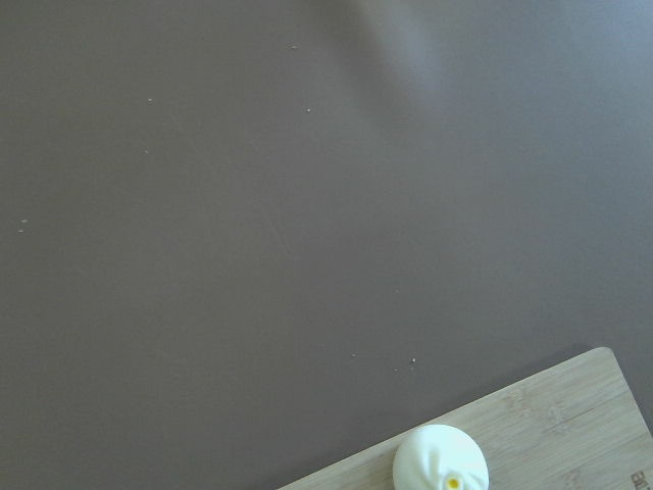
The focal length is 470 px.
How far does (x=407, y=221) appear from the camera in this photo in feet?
1.235

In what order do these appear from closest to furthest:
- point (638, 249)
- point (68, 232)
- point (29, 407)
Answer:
point (29, 407) → point (68, 232) → point (638, 249)

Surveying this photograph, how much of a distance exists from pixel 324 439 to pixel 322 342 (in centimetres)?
6.7

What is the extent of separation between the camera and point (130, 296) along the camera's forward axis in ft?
1.110

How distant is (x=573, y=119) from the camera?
1.361ft

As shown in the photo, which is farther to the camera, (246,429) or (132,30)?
(132,30)

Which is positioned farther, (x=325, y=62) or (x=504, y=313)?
(x=325, y=62)

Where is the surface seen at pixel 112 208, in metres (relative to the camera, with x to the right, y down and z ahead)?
(-0.158, -0.029, 0.351)

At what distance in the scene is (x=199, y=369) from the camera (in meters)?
0.333

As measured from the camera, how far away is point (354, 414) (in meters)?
0.339

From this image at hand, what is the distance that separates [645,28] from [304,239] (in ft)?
1.273

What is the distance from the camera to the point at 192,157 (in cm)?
36.7

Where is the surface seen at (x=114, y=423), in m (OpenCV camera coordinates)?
(-0.143, 0.118, 0.319)

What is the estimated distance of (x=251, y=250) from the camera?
1.170 feet

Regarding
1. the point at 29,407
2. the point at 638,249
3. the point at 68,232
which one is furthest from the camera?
the point at 638,249

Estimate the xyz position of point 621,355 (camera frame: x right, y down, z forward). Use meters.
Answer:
(0.231, 0.085, 0.371)

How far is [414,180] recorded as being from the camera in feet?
1.263

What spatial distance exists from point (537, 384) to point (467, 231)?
0.409ft

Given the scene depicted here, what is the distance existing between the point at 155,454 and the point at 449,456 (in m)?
0.192

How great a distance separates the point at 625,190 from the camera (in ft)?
1.329

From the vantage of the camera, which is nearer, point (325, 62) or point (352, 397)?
point (352, 397)

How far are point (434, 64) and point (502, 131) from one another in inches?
3.24

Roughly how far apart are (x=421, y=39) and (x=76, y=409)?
39.8 cm
